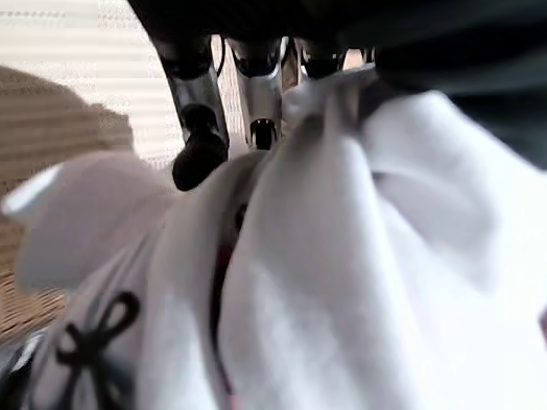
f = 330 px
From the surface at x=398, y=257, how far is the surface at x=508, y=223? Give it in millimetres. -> about 22 millimetres
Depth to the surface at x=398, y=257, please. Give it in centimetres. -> about 6.8 centimetres
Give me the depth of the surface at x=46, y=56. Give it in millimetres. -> about 270 millimetres
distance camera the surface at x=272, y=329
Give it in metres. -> about 0.060 metres
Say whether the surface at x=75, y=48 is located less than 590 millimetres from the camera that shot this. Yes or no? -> yes
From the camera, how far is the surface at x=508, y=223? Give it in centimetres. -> about 6.5 centimetres
